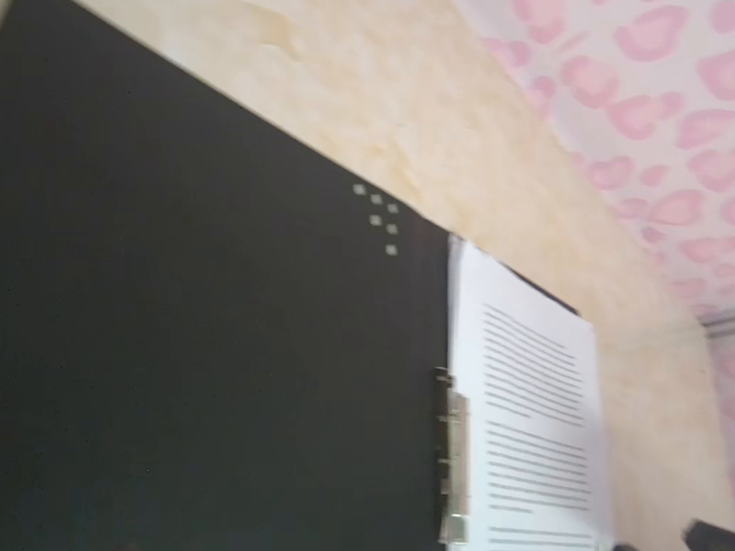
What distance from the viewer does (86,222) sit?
0.630 feet

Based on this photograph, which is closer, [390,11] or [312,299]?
[312,299]

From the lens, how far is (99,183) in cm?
20.0

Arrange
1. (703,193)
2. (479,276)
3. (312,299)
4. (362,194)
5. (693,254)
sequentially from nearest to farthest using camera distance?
(312,299) → (362,194) → (479,276) → (703,193) → (693,254)

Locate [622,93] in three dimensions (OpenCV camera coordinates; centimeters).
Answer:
(29.9, -19.9, 57.1)

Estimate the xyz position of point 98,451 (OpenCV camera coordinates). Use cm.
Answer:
(-9.7, 6.0, 17.2)

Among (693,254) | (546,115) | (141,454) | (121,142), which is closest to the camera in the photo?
(141,454)

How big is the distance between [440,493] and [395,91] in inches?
10.59

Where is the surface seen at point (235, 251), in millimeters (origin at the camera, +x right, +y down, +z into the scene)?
(-64, -11, 235)

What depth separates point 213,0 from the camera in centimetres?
27.4

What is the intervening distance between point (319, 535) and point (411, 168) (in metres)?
0.240

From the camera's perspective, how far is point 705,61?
1.725 ft

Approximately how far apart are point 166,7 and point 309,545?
10.14 inches

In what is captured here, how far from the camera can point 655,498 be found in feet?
1.650

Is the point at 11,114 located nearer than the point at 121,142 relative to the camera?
Yes

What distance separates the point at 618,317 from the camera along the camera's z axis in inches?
22.16

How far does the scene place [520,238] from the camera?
0.448m

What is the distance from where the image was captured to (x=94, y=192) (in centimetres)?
19.8

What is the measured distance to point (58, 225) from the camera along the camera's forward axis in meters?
0.184

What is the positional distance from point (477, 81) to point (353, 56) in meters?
0.176

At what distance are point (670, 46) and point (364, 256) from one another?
1.482 ft

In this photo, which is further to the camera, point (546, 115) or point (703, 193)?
point (703, 193)

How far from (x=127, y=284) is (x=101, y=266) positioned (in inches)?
0.45
